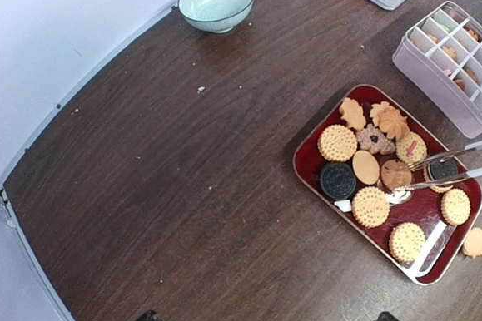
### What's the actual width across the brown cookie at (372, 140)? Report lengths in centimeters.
4.3

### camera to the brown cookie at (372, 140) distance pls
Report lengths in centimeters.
33.0

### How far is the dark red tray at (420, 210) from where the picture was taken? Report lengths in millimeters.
319

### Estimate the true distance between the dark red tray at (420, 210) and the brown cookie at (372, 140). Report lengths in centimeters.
11.0

